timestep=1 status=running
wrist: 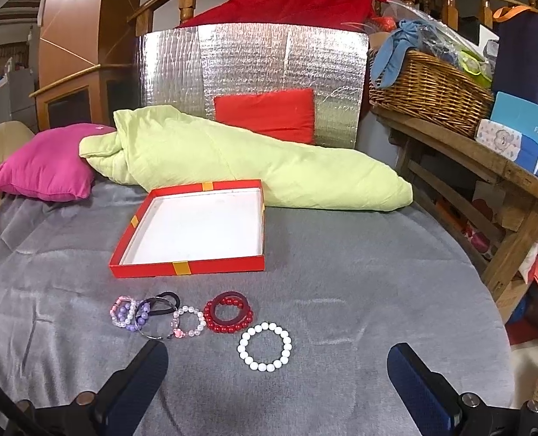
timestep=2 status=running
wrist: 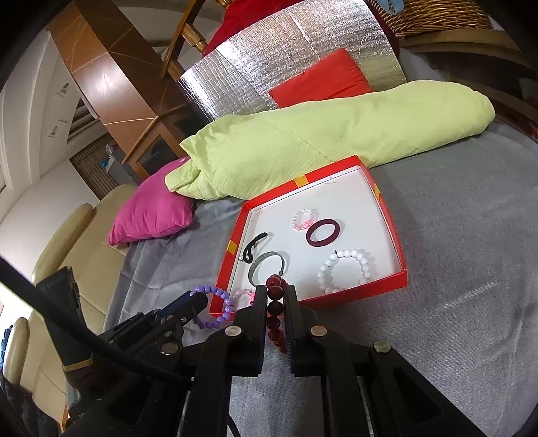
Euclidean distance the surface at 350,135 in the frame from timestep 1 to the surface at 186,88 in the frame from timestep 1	75.6 cm
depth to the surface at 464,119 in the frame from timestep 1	61.2 cm
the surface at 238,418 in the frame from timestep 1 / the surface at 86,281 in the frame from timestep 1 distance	36.2 cm
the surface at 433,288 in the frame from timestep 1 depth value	35.1 cm
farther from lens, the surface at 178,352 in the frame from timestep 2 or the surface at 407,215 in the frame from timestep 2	the surface at 407,215 in the frame from timestep 2
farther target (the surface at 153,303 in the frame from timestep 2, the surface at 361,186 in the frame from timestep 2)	the surface at 153,303 in the frame from timestep 2
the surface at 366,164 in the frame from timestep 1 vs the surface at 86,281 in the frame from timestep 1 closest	the surface at 86,281 in the frame from timestep 1
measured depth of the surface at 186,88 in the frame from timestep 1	105.9 cm
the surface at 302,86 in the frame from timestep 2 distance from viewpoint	69.6 cm
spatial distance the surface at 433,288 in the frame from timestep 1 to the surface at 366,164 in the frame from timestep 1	34.3 cm
